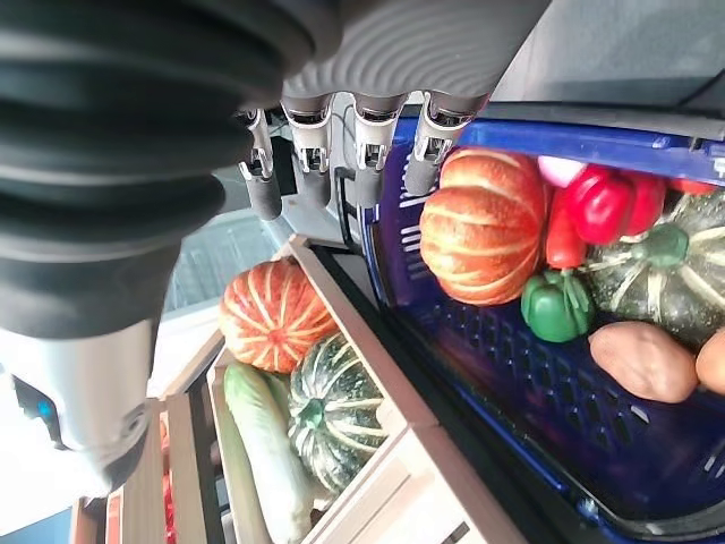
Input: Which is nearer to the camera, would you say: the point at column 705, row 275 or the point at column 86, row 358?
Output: The point at column 86, row 358 is the nearer one.
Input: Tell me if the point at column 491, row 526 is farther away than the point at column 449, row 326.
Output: no
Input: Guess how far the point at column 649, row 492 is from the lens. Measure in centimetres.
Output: Approximately 28.6 centimeters.
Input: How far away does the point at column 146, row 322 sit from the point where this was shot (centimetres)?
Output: About 6.6 centimeters from the camera.
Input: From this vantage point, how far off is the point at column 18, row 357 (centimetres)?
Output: The point at column 18, row 357 sits about 5.7 centimeters away.
